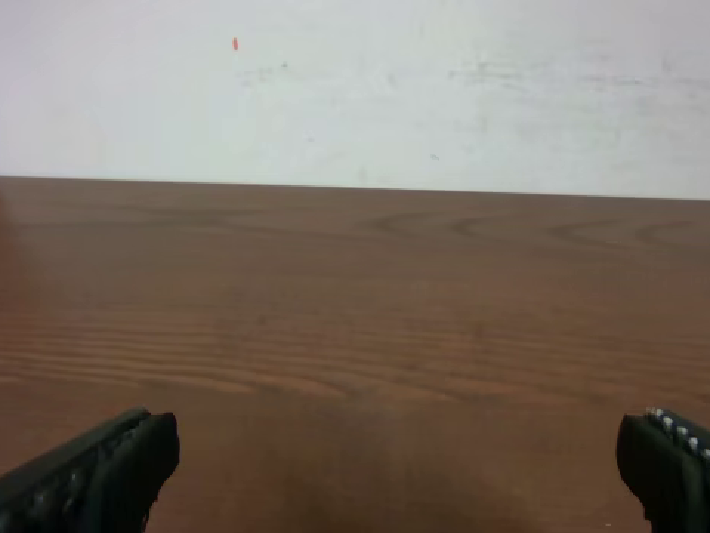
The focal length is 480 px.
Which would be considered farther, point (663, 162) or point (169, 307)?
point (663, 162)

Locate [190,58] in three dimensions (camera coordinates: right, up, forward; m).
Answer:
(-0.186, 0.236, 0.563)

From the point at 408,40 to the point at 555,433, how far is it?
0.428 m

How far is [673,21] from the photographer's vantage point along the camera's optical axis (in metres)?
0.478

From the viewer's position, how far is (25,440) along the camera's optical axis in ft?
0.992

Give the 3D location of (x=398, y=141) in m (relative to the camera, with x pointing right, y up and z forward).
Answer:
(0.054, 0.151, 0.580)

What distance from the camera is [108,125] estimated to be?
2.019 feet

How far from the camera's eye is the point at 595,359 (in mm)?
342

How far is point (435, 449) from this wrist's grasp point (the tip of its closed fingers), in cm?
20.7

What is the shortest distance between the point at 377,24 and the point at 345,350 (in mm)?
364

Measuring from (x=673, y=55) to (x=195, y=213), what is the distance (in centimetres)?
56.1

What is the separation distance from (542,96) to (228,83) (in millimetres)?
363

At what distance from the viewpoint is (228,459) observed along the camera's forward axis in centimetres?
28.5

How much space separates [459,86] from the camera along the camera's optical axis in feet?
1.771

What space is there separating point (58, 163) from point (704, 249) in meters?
0.776

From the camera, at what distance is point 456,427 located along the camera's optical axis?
29.6cm

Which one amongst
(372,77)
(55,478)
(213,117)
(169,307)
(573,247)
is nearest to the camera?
(55,478)

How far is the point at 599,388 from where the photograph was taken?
1.038 feet

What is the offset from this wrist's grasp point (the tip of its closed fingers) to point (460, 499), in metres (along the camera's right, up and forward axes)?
(0.049, -0.092, 0.160)

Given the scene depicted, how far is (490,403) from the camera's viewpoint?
12.23 inches

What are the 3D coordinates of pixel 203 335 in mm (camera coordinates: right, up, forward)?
(-115, -53, 381)

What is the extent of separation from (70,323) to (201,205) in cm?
22.3

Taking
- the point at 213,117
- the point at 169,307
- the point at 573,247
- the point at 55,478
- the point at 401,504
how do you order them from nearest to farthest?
the point at 55,478 → the point at 401,504 → the point at 169,307 → the point at 573,247 → the point at 213,117

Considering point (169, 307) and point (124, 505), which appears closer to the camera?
point (124, 505)

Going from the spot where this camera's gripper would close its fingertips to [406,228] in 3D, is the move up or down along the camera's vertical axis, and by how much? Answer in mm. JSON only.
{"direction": "up", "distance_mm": 75}

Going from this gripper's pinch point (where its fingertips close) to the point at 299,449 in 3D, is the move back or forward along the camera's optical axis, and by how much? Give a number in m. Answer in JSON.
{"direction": "forward", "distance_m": 0.193}

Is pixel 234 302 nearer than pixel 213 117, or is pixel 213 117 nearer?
pixel 234 302
